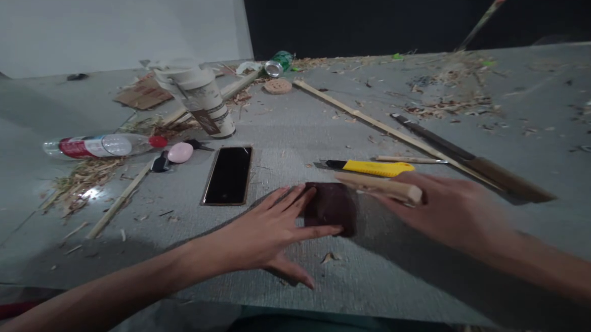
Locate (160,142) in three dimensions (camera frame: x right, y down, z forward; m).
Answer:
(-0.299, -0.070, 0.325)

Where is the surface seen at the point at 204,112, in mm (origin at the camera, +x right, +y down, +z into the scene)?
(-165, -128, 274)

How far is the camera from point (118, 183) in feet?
0.97

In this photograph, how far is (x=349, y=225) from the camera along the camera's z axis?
0.845 feet

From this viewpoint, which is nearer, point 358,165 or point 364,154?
point 358,165

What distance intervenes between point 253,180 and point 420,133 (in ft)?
1.28

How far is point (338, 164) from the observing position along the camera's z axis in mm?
317

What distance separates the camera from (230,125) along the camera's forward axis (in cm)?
35.5

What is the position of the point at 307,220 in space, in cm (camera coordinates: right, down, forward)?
(1.8, 11.7, 26.0)

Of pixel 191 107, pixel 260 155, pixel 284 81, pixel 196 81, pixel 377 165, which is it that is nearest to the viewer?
pixel 196 81

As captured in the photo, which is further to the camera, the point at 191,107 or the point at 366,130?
the point at 366,130

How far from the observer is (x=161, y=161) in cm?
31.4

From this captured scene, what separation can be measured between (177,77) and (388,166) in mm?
387

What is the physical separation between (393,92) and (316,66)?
0.30 meters

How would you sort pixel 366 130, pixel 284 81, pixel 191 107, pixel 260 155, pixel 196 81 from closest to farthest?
pixel 196 81, pixel 191 107, pixel 260 155, pixel 366 130, pixel 284 81

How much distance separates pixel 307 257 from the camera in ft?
0.76

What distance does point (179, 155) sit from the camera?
319mm

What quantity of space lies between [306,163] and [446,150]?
11.09 inches

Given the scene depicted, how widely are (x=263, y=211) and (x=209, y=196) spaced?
0.380 ft

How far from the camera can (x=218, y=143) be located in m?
0.36

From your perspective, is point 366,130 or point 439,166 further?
point 366,130

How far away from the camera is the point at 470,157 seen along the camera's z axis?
0.33 m

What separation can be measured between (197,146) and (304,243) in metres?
0.35
